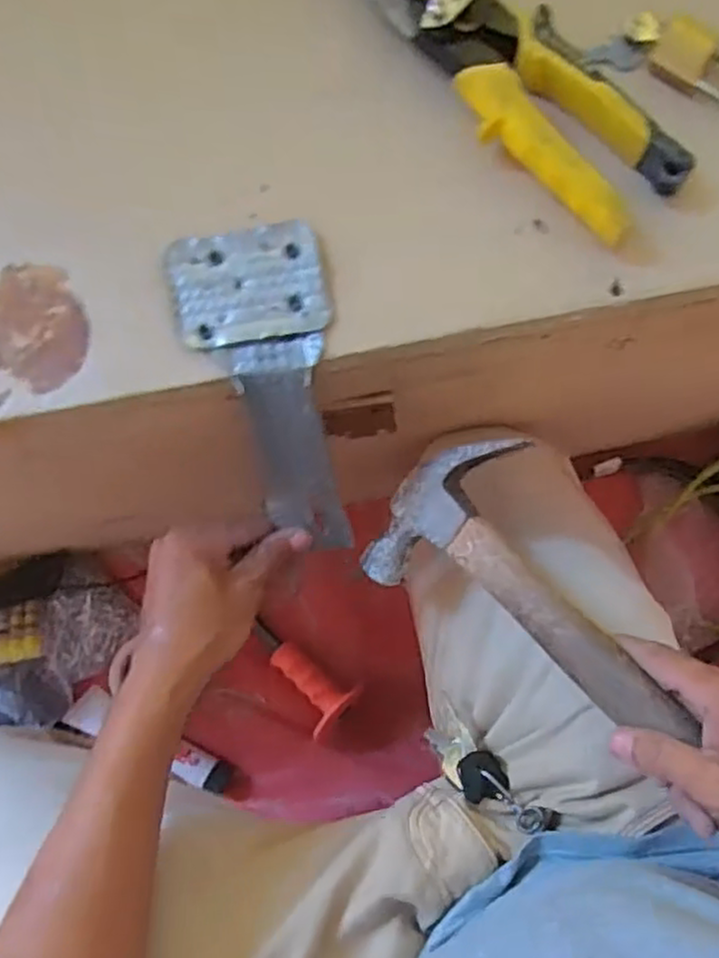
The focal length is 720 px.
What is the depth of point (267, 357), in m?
0.378
